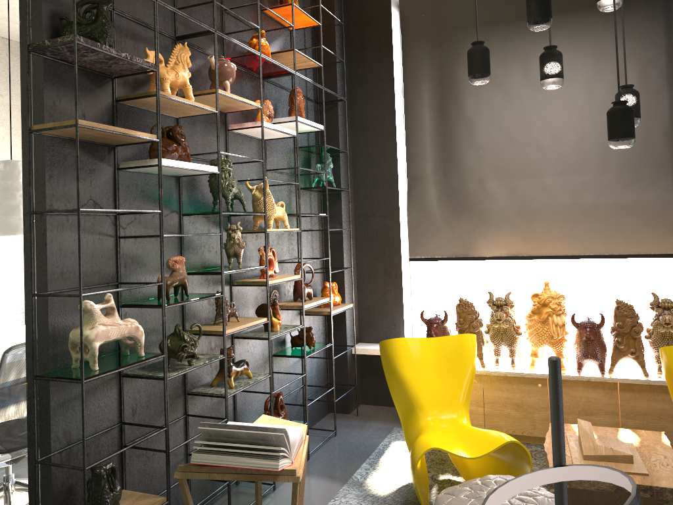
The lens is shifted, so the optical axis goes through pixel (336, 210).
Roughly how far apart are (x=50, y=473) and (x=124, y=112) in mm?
1677

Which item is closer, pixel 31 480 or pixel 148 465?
pixel 31 480

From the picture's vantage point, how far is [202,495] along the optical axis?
3.37 m

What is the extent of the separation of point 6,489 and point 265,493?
5.23 ft

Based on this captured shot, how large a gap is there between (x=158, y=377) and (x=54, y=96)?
136 centimetres

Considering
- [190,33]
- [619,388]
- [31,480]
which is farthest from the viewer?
[619,388]

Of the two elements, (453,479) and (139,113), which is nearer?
(139,113)

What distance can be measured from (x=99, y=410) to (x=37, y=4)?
1.83 metres

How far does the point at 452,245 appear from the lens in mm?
5040

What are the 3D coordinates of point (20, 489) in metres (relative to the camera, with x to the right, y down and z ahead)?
(-1.29, 1.14, 2.36)

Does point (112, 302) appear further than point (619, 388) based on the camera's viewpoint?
No

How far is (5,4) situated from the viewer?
2.41 m

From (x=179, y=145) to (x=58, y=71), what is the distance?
666mm

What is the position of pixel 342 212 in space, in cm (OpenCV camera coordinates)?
(5, 2, 511)

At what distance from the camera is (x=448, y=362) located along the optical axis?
3778 millimetres

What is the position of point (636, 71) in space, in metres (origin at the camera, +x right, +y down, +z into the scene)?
(2.33, -1.08, 4.52)

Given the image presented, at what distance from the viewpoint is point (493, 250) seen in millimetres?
4894

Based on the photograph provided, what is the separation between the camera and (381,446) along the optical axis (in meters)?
4.26

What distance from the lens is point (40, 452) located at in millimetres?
2458

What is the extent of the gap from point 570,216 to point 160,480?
351 cm

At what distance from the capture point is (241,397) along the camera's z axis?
380cm

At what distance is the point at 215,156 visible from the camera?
3.66 meters

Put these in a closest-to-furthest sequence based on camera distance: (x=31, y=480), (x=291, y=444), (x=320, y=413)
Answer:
(x=31, y=480) < (x=291, y=444) < (x=320, y=413)
